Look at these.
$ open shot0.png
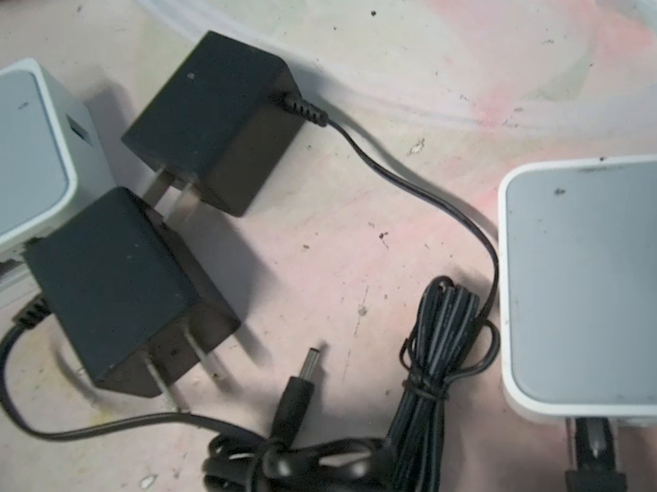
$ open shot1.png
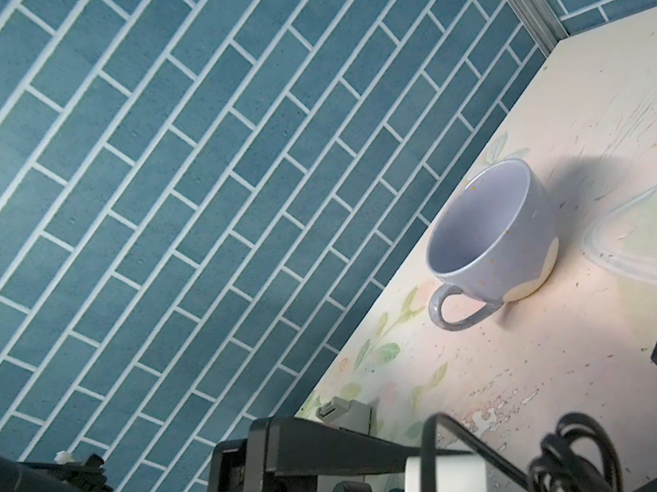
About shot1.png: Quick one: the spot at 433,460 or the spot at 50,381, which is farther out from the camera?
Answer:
The spot at 50,381
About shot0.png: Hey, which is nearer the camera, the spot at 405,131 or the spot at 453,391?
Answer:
The spot at 453,391
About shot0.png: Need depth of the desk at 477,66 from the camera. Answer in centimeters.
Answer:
Approximately 17.0 cm
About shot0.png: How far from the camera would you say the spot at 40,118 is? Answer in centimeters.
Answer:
Approximately 18.2 cm
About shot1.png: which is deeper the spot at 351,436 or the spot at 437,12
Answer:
The spot at 437,12
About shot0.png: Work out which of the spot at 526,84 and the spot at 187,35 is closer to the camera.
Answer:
The spot at 526,84
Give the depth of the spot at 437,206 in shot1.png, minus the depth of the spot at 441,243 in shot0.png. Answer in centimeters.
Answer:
54.6 cm
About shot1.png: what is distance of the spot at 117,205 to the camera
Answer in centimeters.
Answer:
Approximately 62.9 cm
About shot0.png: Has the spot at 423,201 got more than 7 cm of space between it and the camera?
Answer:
Yes
